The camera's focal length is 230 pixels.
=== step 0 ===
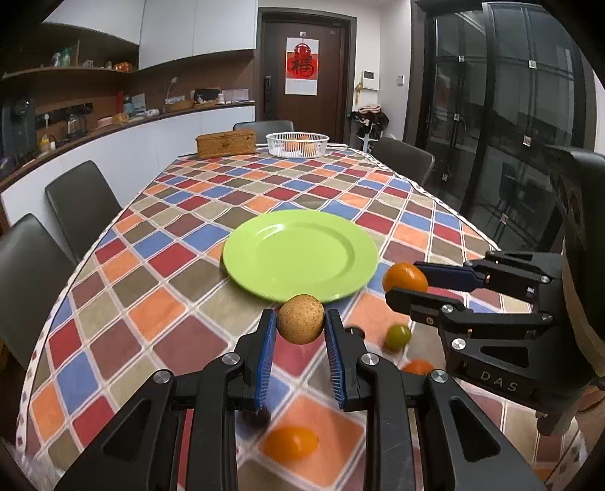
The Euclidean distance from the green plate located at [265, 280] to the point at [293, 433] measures 7.3 inches.
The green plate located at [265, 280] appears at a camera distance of 11.3 inches.
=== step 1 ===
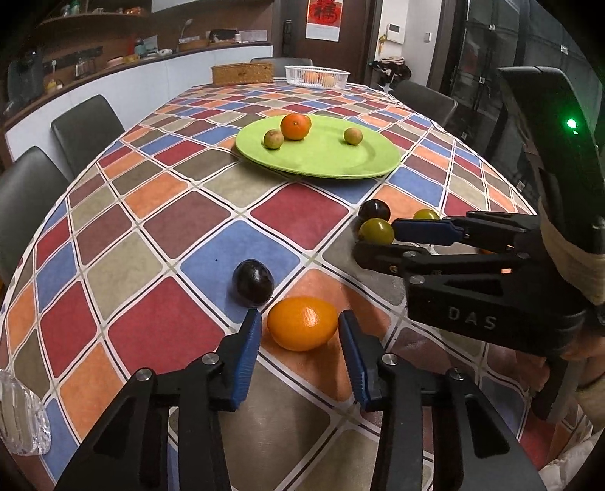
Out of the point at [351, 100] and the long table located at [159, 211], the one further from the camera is the point at [351, 100].
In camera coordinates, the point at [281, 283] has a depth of 6.2 inches.
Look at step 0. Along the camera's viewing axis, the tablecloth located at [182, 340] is 8.6 inches out.
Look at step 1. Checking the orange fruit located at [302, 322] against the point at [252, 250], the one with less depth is the orange fruit located at [302, 322].
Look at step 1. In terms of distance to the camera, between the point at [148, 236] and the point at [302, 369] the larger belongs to the point at [148, 236].
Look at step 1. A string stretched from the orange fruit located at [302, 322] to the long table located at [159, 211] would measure 7.2 inches.
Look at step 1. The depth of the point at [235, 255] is 6.7 inches.
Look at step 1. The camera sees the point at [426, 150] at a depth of 14.1 inches.
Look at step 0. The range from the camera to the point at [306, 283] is 11.5 inches.
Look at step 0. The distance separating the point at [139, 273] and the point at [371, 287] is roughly 13.5 inches.
